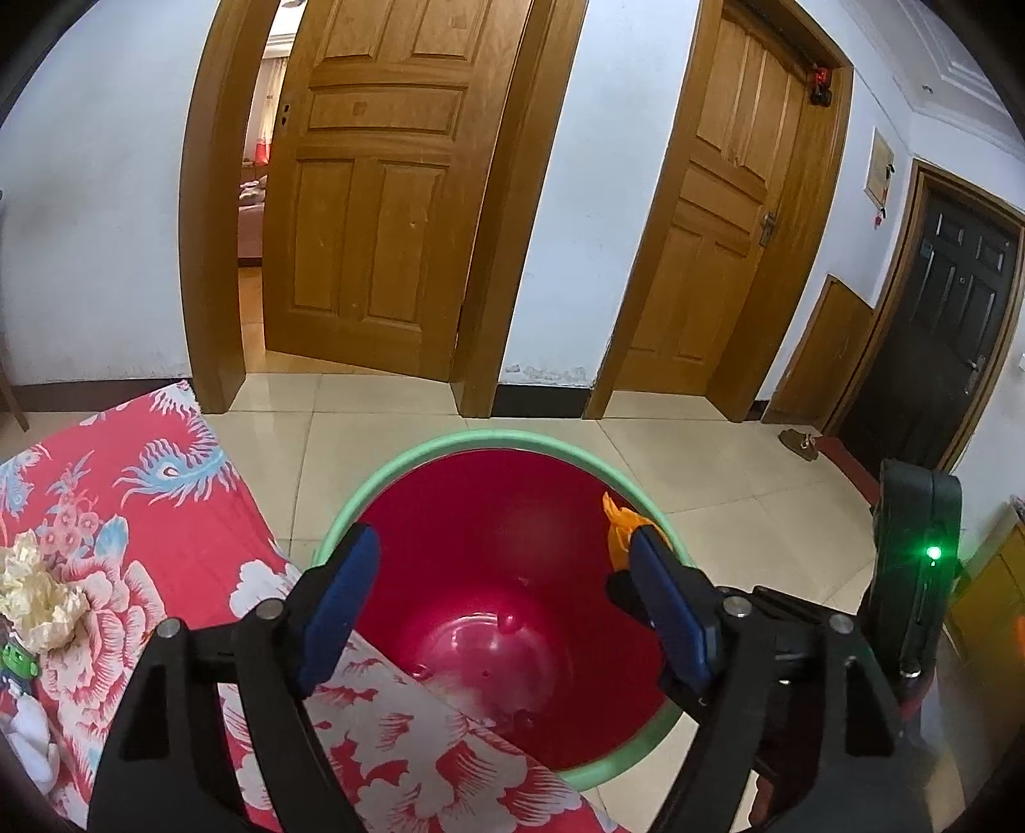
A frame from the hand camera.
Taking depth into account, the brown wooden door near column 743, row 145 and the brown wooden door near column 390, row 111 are 55 in apart.
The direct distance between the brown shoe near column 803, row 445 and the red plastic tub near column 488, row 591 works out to 79 in.
